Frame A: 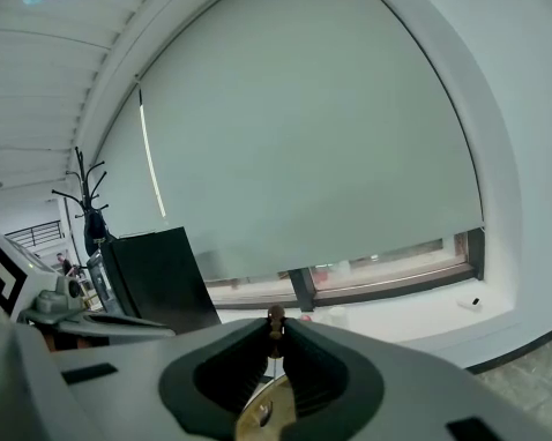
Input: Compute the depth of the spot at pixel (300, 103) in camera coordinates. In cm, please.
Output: about 68.5 centimeters
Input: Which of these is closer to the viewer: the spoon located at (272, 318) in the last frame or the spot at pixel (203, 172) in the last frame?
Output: the spoon located at (272, 318) in the last frame
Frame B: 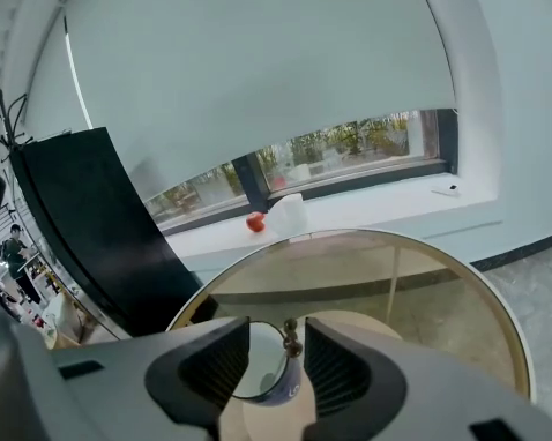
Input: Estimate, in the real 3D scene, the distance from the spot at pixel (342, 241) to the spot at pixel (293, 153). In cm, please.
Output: about 65.9 centimeters
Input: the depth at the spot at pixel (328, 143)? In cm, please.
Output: about 85.0 centimeters
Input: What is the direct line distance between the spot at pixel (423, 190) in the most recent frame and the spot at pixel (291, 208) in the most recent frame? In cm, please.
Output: about 51.2 centimeters
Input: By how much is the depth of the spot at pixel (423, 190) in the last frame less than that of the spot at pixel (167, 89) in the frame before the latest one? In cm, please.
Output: 45.5 centimeters
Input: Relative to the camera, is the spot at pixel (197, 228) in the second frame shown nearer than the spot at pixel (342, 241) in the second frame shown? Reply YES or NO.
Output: NO
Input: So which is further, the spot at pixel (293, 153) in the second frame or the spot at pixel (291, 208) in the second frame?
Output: the spot at pixel (293, 153) in the second frame
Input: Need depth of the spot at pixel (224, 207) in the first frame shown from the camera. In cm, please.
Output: about 93.2 centimeters
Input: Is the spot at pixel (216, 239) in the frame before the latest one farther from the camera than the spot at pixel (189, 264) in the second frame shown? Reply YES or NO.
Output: YES
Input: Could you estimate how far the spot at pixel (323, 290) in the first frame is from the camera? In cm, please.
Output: about 96.4 centimeters
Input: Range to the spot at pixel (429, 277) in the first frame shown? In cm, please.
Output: about 66.3 centimeters
